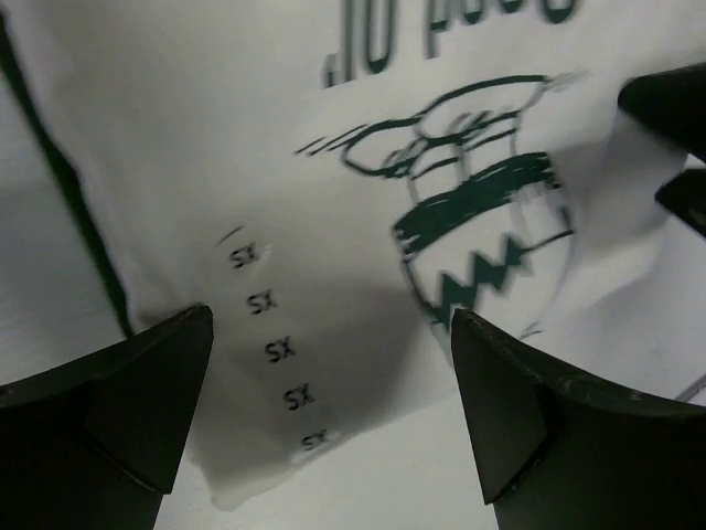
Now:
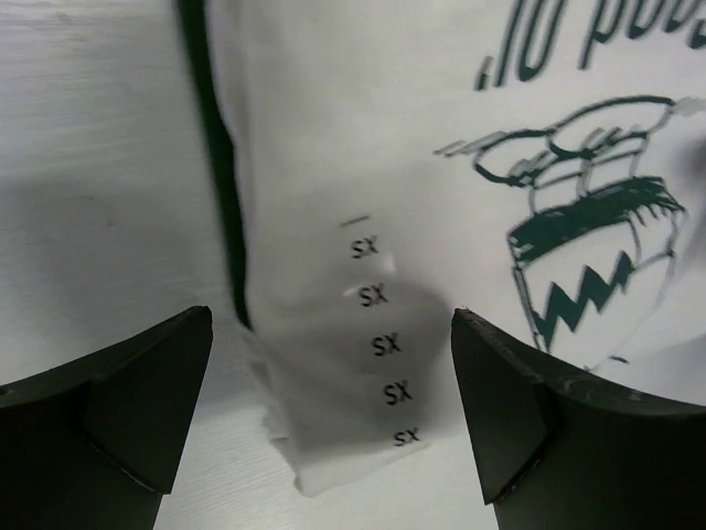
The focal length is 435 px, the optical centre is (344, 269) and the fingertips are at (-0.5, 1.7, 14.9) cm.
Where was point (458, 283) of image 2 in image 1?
[347, 280]
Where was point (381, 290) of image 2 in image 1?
[269, 296]
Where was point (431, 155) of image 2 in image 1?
[294, 155]
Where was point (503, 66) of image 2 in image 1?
[349, 62]
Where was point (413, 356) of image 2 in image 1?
[311, 357]
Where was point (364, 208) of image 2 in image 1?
[236, 217]
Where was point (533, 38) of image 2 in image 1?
[372, 31]
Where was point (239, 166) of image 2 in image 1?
[88, 190]
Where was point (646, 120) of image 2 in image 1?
[517, 100]
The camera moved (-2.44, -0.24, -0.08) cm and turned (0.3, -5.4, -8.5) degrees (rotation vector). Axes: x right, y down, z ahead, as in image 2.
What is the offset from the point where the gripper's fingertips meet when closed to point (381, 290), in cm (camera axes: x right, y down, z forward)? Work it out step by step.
In image 1: (269, 296)
Lens distortion: small
Corrected for the turn = (269, 296) rotated by (-0.3, 5.4, 8.5) degrees = (307, 290)
Parallax in x = 307 - 381 = -74 px
Pixels from centre = 307 - 344 = -37 px
Depth = (focal length * move right - pixels from centre * move ahead) / parallax = (435 * (-2.44) - (-37) * (-0.08)) / (-74) = (-1061.4 - 2.96) / (-74) = -1064.36 / (-74) = 14.4 cm
Right of the camera = (x - centre x) * depth / focal length = (381 - 344) * 14.4 / 435 = 1.2 cm
Down from the camera = (y - centre y) * depth / focal length = (290 - 269) * 14.4 / 435 = 0.7 cm
From the fingertips = (right, down, depth) - fingertips = (1.2, 0.7, 14.4) - (-0.5, 1.7, 14.9) = (1.7, -1.0, -0.5) cm
Would closing now pinch that exact spot? maybe
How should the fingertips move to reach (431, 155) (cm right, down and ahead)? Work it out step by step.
In image 1: (294, 155)
Lens distortion: small
Corrected for the turn = (294, 155) rotated by (-0.3, 5.4, 8.5) degrees = (352, 155)
Parallax in x = 352 - 431 = -79 px
Pixels from centre = 352 - 344 = 8 px
Depth = (focal length * move right - pixels from centre * move ahead) / parallax = (435 * (-2.44) - 8 * (-0.08)) / (-79) = (-1061.4 - (-0.64)) / (-79) = -1060.76 / (-79) = 13.4 cm
Right of the camera = (x - centre x) * depth / focal length = (431 - 344) * 13.4 / 435 = 2.7 cm
Down from the camera = (y - centre y) * depth / focal length = (155 - 269) * 13.4 / 435 = -3.5 cm
From the fingertips = (right, down, depth) - fingertips = (2.7, -3.5, 13.4) - (-0.5, 1.7, 14.9) = (3.2, -5.2, -1.5) cm
Would closing now pinch that exact spot? no
